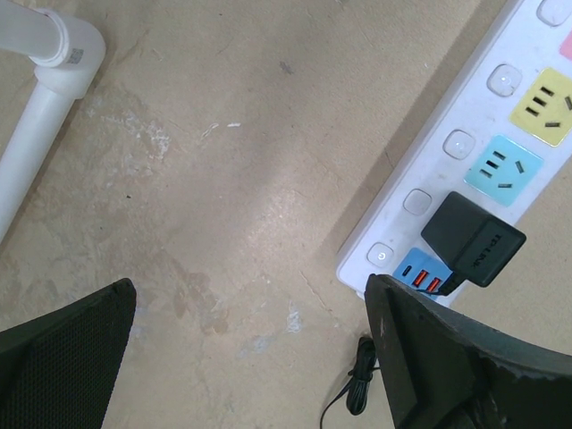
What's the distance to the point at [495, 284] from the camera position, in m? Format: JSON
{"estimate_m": 0.283}

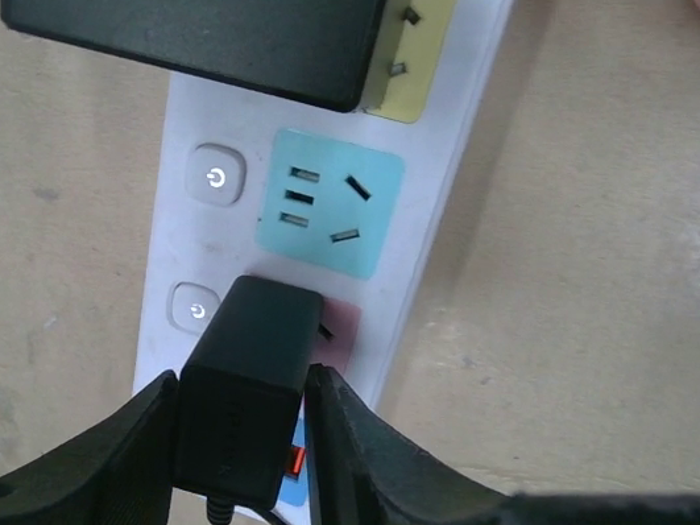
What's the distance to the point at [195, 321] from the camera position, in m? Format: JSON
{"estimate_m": 0.160}

